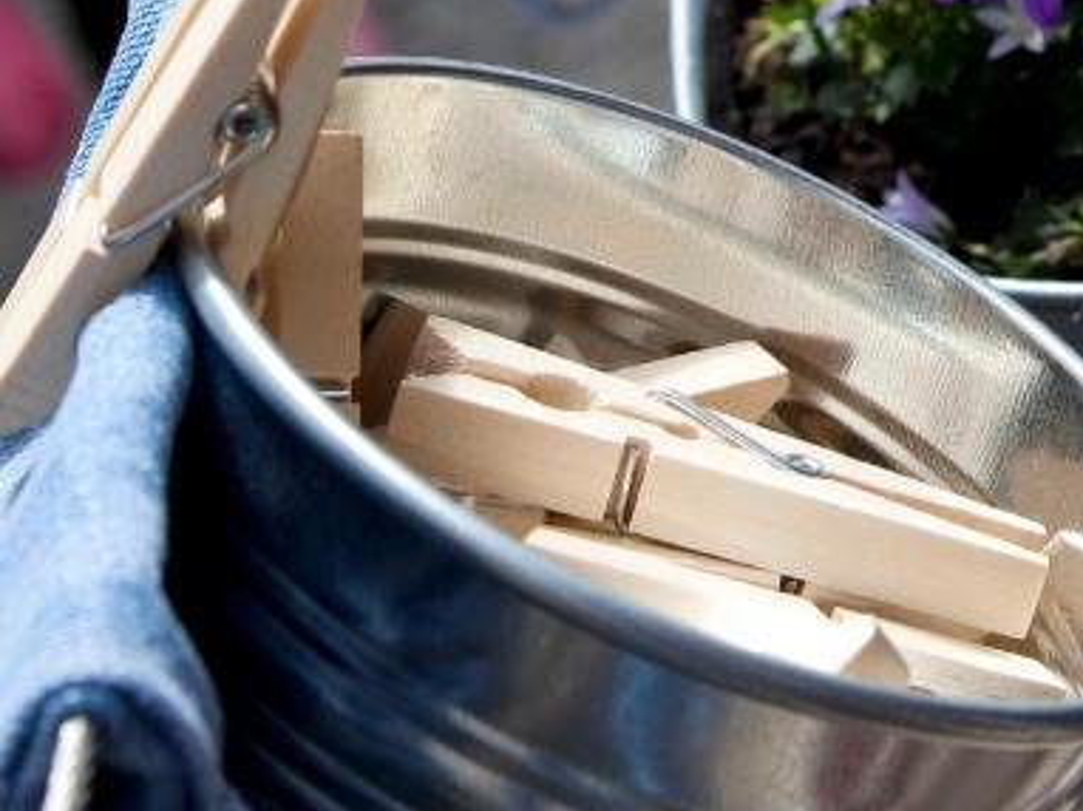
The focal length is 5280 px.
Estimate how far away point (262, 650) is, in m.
0.50
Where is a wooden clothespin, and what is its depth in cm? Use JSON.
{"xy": [713, 503], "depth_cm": 53.8}
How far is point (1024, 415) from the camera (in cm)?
56.3
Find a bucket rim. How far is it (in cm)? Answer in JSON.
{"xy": [661, 633], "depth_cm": 47.3}
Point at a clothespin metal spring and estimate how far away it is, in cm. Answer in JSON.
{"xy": [228, 165], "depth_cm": 50.1}
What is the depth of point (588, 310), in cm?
57.9
